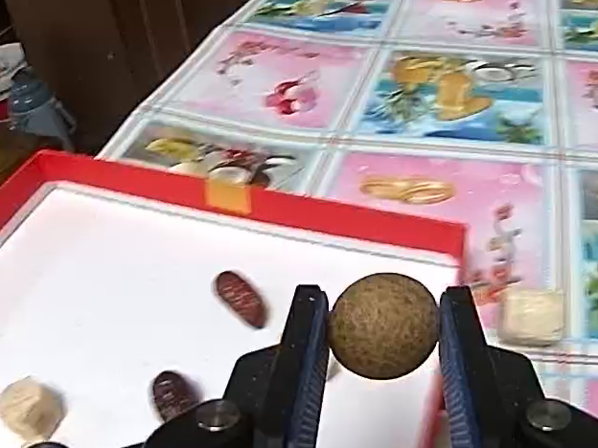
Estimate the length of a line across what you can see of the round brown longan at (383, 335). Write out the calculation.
Actual size ≈ 2.2 cm
Edges: (383, 273), (383, 380)
Apparent size = 380 - 273 = 107 px
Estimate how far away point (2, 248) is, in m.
0.285
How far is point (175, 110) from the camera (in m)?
0.407
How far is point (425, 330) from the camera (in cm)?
11.2
